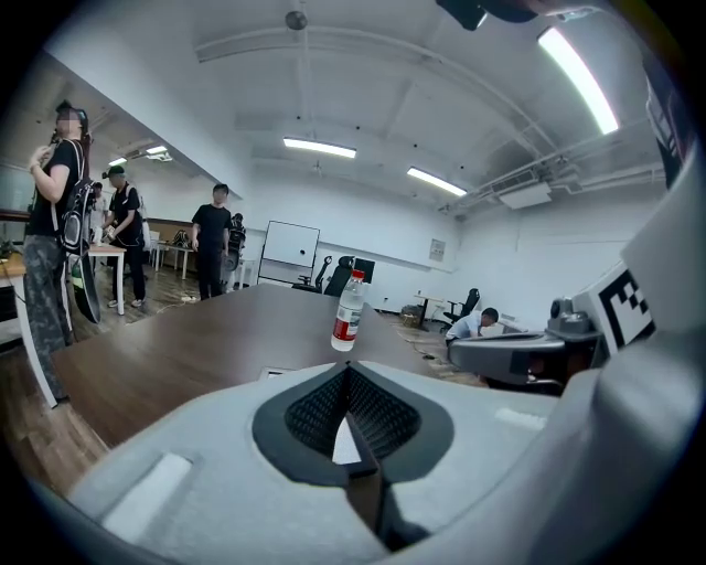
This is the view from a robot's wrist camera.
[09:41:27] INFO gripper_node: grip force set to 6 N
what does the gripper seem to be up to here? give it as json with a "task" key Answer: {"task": "probably reaching for or picking up a bottle"}
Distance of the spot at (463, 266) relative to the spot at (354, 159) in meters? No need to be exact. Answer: 3.8m
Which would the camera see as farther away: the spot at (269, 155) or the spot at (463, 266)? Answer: the spot at (463, 266)
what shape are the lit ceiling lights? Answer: long, thin rectangles
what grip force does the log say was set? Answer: 6 N
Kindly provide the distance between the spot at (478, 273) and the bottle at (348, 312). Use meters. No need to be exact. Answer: 4.4m
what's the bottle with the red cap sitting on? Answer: the bottle is on the brown table.
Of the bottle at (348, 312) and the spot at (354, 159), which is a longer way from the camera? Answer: the spot at (354, 159)
